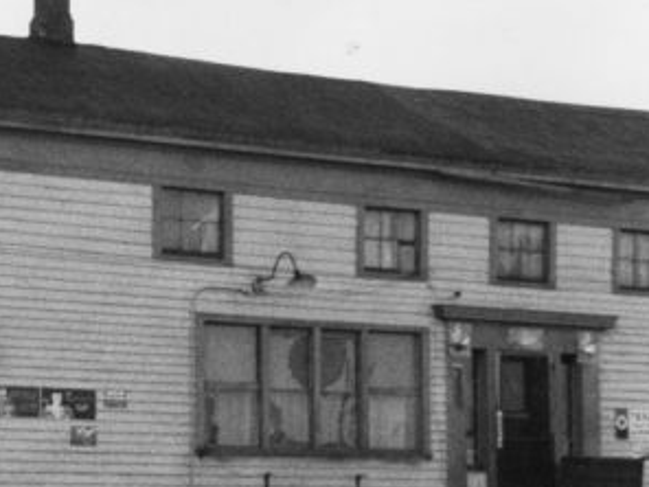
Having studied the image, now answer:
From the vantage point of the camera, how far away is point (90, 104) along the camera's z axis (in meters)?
30.7

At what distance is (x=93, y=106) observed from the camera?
30.5 m

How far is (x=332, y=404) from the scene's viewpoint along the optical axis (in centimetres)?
3268

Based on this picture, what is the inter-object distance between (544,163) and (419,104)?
3.04 meters

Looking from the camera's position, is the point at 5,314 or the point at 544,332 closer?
the point at 5,314

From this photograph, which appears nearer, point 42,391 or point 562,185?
point 42,391

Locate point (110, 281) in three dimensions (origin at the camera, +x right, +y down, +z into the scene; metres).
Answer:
(-2.76, 0.49, 30.50)

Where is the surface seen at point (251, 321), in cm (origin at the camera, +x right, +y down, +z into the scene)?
(-99, 105, 3184)

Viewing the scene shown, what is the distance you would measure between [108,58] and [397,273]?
5230 mm

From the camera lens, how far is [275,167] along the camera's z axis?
32282 millimetres

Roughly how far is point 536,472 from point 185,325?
21.5 ft

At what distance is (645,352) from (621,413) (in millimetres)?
1072

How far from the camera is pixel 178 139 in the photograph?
1222 inches

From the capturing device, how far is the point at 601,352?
35287 mm

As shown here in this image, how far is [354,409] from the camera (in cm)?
3290

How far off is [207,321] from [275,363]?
1.30m

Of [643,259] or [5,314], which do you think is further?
[643,259]

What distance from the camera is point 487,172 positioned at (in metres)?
34.2

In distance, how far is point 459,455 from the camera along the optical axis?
1332 inches

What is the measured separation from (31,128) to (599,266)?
387 inches

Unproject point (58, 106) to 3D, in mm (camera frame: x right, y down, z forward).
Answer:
(-3378, -1738, 30004)
